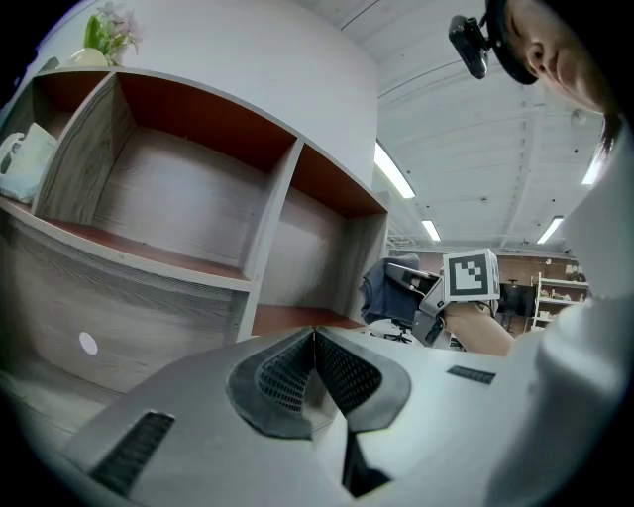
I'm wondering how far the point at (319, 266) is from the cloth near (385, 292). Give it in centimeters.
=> I'd say 17.0 cm.
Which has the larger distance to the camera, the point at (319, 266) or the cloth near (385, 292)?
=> The point at (319, 266) sits farther back.
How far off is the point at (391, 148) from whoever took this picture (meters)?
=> 1.562 m from the camera.
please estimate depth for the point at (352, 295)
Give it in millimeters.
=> The point at (352, 295) sits about 349 mm away.
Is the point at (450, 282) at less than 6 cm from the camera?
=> no
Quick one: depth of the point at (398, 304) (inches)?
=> It's about 9.9 in away.
